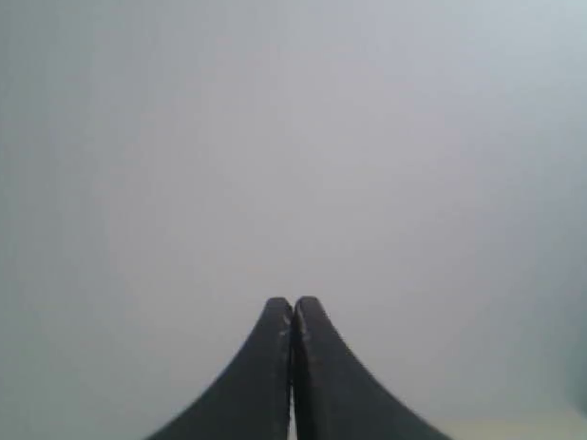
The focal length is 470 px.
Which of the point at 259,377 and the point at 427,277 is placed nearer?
the point at 259,377

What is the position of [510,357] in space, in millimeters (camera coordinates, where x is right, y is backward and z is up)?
(314, -695, -199)

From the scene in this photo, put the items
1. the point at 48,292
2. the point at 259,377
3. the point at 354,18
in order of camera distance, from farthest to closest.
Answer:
the point at 48,292 > the point at 354,18 > the point at 259,377

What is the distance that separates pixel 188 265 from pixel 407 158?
0.339 meters

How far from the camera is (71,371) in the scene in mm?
687

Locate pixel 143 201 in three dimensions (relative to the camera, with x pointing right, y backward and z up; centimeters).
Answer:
(-20.6, -64.4, 2.5)

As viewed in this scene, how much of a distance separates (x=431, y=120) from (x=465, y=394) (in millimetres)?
400

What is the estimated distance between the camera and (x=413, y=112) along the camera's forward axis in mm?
623

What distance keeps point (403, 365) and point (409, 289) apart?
0.377 feet

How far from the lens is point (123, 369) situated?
0.688 metres

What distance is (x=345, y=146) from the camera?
634 mm

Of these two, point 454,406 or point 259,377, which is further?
point 454,406

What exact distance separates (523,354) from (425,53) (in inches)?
17.75

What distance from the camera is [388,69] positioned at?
1.999ft

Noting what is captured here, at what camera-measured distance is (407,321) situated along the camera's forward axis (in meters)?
0.684

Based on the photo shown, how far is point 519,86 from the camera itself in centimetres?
61.6

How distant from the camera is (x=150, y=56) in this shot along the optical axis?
607mm

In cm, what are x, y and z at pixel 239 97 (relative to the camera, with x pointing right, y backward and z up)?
(-7.2, -61.9, 16.4)

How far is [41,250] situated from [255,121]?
0.345 metres

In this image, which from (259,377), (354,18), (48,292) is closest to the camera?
(259,377)

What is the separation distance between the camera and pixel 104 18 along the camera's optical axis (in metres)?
0.597

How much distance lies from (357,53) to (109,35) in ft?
1.058

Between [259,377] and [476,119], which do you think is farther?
[476,119]
